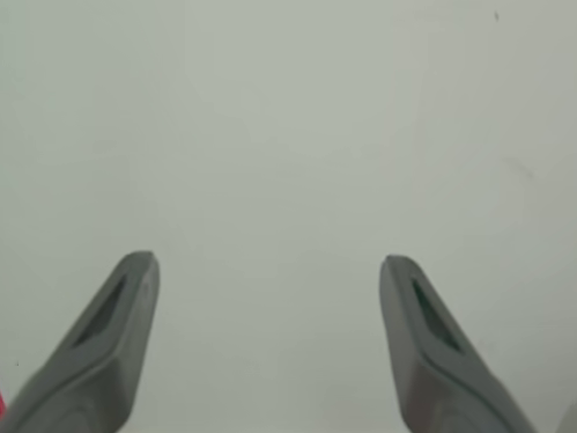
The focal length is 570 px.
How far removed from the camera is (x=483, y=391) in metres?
0.077

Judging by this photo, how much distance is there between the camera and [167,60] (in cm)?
64.6

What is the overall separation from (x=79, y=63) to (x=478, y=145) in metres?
0.464

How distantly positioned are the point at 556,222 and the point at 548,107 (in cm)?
12.9

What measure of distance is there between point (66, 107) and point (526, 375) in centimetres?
65.2

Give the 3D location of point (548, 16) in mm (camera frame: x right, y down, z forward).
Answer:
(258, -198, 571)

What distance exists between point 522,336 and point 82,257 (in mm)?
565

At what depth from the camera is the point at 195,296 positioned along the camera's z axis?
0.734 meters

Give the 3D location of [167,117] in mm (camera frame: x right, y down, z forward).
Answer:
(-144, -116, 667)

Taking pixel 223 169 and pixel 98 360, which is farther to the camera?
pixel 223 169

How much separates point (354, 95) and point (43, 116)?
1.239 feet

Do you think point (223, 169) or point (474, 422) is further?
point (223, 169)

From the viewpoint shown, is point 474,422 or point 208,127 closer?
point 474,422

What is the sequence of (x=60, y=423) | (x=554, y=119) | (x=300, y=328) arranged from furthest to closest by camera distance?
(x=300, y=328) > (x=554, y=119) > (x=60, y=423)

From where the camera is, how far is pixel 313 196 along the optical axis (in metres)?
0.669

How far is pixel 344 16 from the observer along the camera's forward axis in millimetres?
603

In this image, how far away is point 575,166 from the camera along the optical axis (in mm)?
612

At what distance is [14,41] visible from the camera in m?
0.667

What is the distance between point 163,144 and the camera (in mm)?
677

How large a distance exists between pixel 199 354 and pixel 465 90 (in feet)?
1.543

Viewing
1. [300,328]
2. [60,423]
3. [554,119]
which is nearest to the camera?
[60,423]

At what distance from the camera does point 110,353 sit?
0.083 m

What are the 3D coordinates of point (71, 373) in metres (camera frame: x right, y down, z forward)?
(-0.031, 0.022, 0.078)
